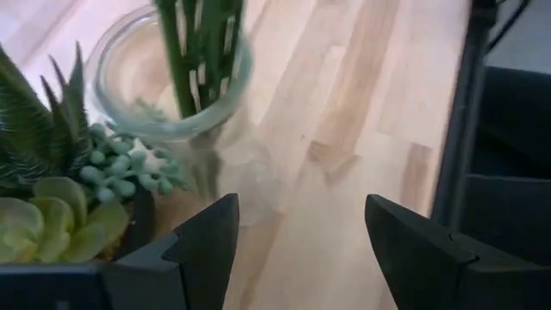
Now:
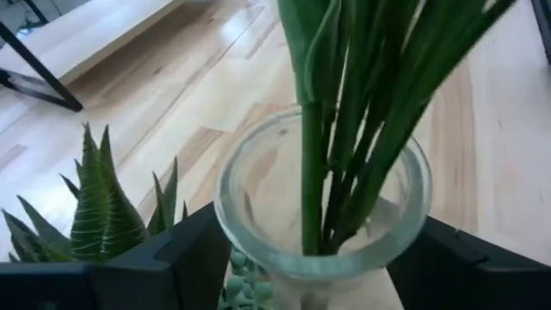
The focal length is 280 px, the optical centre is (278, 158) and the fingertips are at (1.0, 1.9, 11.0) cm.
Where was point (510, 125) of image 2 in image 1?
[420, 41]
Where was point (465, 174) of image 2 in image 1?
[367, 81]
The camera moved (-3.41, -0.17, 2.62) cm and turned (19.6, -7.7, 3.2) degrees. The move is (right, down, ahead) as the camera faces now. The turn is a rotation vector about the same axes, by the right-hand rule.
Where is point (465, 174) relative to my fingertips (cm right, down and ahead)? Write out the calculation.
Same point in image 1: (367, 81)
Lens distortion: small
Without the rotation = (367, 81) rotated by (-19.6, 7.7, -3.2) degrees = (405, 171)
Disparity in x = 405 - 465 = -60 px
Pixels from centre = 405 - 278 = 127 px
Depth = (focal length * move right - pixels from centre * move ahead) / disparity = (280 * (-3.41) - 127 * 2.62) / (-60) = (-954.8 - 332.74) / (-60) = -1287.54 / (-60) = 21.5 cm
Right of the camera ~ 14.6 cm
Down from the camera ~ 1.3 cm
From the fingertips = (right, down, depth) - fingertips = (14.6, 1.3, 21.5) - (1.0, 1.9, 11.0) = (13.6, -0.6, 10.5) cm
Would closing now pinch that exact spot? no
